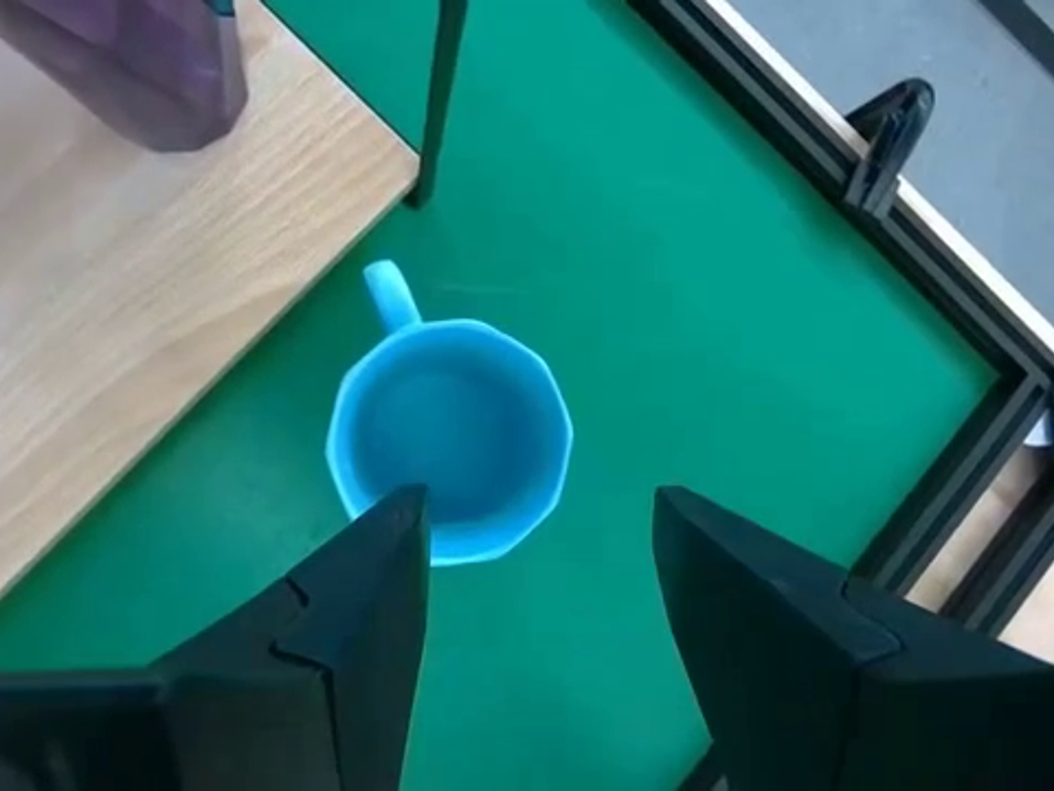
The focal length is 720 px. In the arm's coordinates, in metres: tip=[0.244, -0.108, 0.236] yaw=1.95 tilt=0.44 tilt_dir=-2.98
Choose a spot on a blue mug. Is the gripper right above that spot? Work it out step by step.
Blue mug: pixel (451, 440)
Going straight down, the gripper lands at: (467, 468)
Gap right in the picture ≈ -0.008 m
Gap up in the picture ≈ 0.014 m
Picture right, in the arm's axes = (cos(yaw), sin(yaw)) = (cos(1.95), sin(1.95)) = (-0.370, 0.929)
Picture up, in the arm's axes = (-sin(yaw), cos(yaw)) = (-0.929, -0.370)
Move = gap right × picture right + gap up × picture up = -0.008 × (-0.370, 0.929) + 0.014 × (-0.929, -0.370) = (-0.010, -0.013) m
Target = tip + move = (0.244, -0.108) + (-0.010, -0.013) = (0.234, -0.121) m
Distance to move = √((-0.010)² + (-0.013)²) = 0.016 m
Lined up (within 0.02 m)? 0.016 < 0.02, so yes
